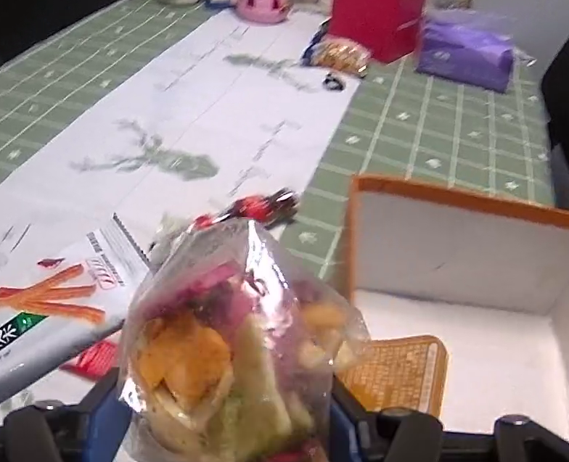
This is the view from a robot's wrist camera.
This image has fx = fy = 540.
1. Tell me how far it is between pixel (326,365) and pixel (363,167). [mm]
485 millimetres
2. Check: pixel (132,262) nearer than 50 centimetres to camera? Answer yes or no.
yes
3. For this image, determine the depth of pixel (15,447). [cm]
7.5 centimetres
